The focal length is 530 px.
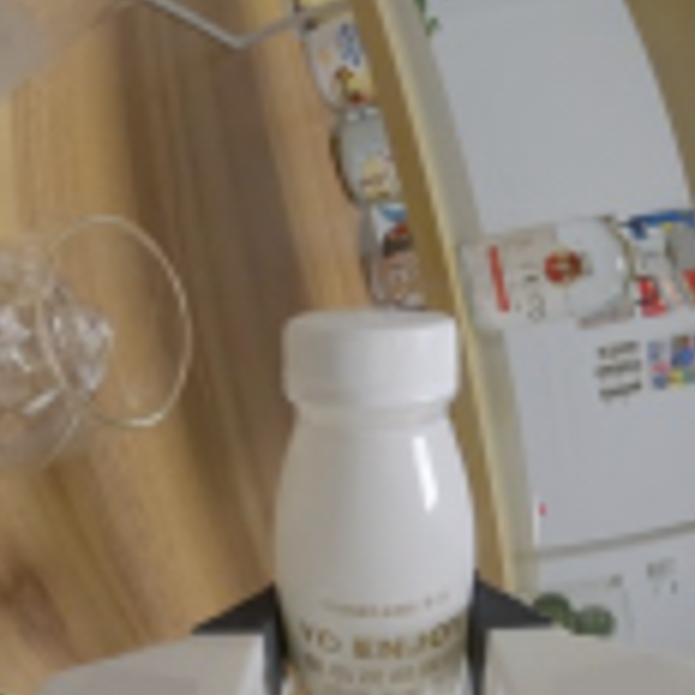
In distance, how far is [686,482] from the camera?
180.9 centimetres

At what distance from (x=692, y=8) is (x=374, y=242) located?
521 mm

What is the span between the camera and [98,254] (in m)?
0.155

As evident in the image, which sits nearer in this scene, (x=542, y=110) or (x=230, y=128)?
(x=230, y=128)

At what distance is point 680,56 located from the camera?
0.766 feet

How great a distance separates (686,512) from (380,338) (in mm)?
2368

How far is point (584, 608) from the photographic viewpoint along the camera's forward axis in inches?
8.66

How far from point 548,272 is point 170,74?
27.6 centimetres

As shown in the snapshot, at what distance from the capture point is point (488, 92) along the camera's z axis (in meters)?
1.800

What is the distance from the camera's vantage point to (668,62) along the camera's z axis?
257mm

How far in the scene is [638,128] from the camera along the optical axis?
1.641 metres

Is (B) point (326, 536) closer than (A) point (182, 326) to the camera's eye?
Yes

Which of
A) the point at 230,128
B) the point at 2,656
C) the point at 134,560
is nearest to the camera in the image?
the point at 2,656

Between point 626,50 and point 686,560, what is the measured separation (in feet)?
7.192

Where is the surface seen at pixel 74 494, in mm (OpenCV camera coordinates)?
(-116, 63, 195)

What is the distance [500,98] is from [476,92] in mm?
97

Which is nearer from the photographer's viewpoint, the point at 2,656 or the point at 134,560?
the point at 2,656

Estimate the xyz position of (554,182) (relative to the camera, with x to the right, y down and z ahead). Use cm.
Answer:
(77.4, -61.6, 179.1)

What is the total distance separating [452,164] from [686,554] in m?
2.390

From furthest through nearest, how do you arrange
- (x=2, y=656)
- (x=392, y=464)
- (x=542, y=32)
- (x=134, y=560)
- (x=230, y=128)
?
(x=542, y=32), (x=230, y=128), (x=134, y=560), (x=2, y=656), (x=392, y=464)

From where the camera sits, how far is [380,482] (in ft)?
0.316

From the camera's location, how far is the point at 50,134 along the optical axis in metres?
0.206

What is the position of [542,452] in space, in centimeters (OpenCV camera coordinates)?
(78.5, 43.0, 199.3)
